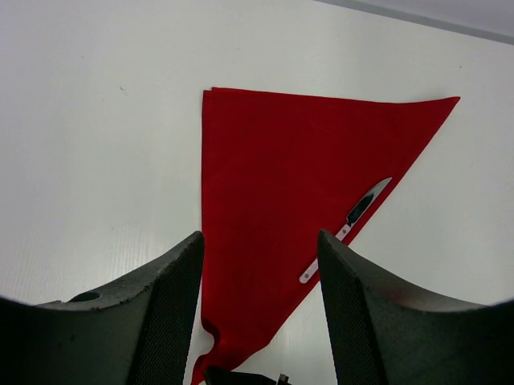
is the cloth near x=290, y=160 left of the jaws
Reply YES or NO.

NO

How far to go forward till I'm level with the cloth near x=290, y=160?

~27.8 cm

